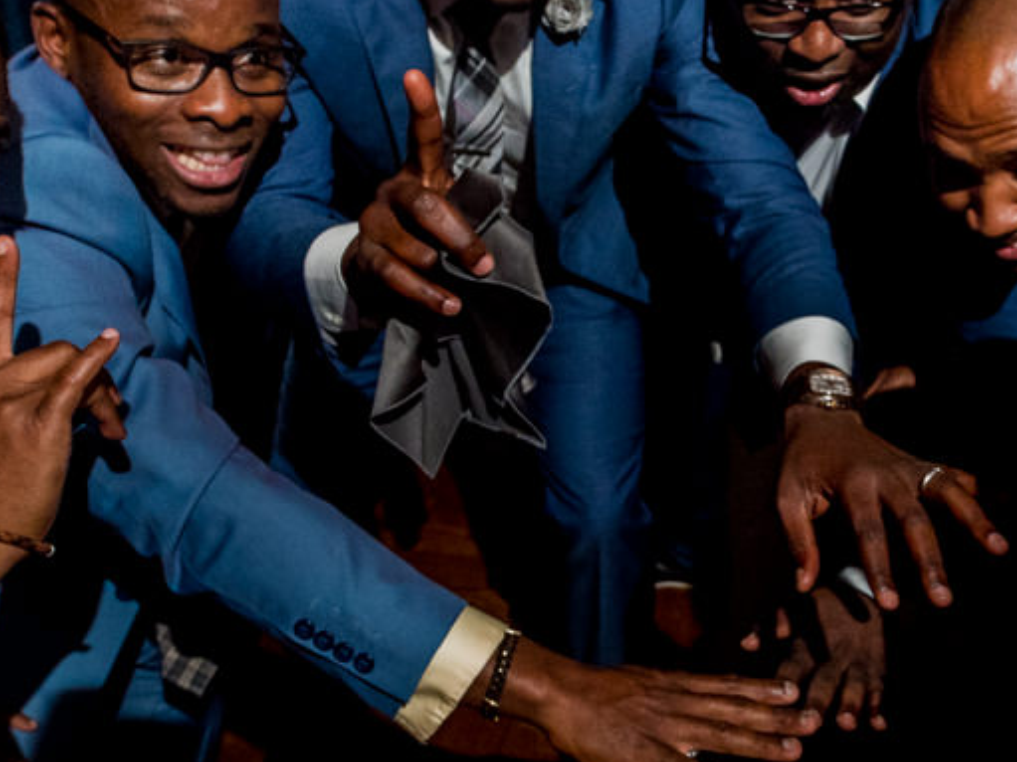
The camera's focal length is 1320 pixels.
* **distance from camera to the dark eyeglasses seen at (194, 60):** 82.9 centimetres.
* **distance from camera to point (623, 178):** 112.6 centimetres.
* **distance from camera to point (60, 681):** 86.9 centimetres.
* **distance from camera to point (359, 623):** 71.5 centimetres.
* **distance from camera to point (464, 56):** 102.5 centimetres.
